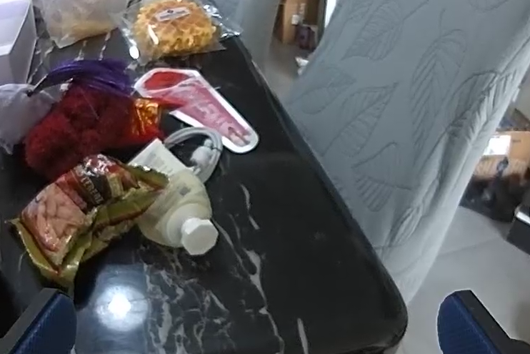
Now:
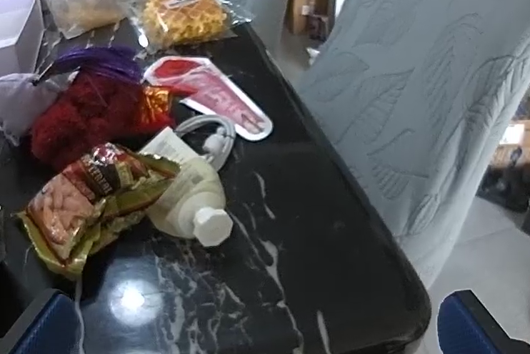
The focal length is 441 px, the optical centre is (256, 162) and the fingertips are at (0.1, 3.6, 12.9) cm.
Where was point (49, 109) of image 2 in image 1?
[43, 119]
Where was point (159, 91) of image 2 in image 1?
[149, 103]
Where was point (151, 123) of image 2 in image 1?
[141, 135]
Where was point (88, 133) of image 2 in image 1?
[81, 144]
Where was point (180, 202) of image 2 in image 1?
[168, 212]
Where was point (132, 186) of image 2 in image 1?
[122, 196]
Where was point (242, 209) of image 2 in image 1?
[227, 219]
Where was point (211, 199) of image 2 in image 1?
[198, 210]
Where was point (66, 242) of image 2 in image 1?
[59, 249]
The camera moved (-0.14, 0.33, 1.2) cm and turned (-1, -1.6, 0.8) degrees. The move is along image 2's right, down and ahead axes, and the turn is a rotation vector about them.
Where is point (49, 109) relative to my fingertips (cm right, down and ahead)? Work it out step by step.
Match in image 1: (43, 119)
Lens distortion: too large to triangulate
Depth by eye ≈ 28.8 cm
Right of the camera ≈ -14.8 cm
Down from the camera ≈ -3.8 cm
From the fingertips = (right, down, depth) - fingertips = (-14.8, -3.8, 28.8) - (0.1, 3.6, 12.9) = (-14.9, -7.4, 15.9) cm
Would the fingertips close on that exact spot? no
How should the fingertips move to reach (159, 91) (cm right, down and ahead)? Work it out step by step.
Match in image 1: (149, 103)
Lens distortion: small
Without the rotation = (149, 103) rotated by (1, 1.6, -0.8) degrees = (161, 97)
Shift in y = 97 - 91 = 6 px, too small to triangulate
Depth by eye ≈ 33.0 cm
Right of the camera ≈ -7.5 cm
Down from the camera ≈ -5.5 cm
From the fingertips = (right, down, depth) - fingertips = (-7.5, -5.5, 33.0) - (0.1, 3.6, 12.9) = (-7.6, -9.1, 20.1) cm
Would the fingertips close on that exact spot? no
